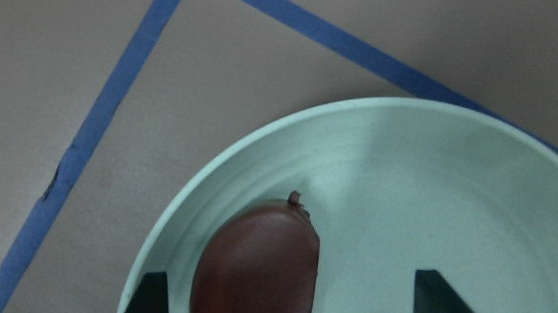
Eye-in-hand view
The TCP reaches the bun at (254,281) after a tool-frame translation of 12 mm to the left, 9 mm up and 17 mm back.
